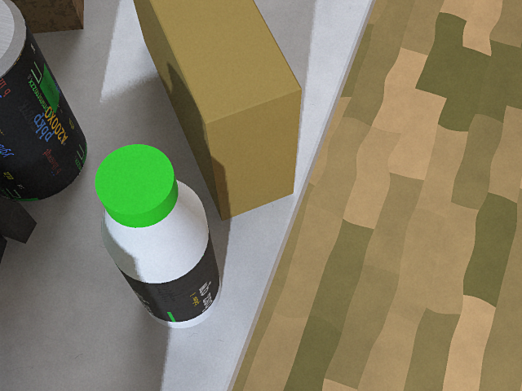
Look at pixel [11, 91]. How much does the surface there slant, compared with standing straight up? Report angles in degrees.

0

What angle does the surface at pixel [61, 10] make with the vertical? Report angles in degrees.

0

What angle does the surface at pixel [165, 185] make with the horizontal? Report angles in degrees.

0

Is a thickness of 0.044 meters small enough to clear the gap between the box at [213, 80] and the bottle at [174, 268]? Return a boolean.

False

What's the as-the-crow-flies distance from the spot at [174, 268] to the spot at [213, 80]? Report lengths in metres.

0.090

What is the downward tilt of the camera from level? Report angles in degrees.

65

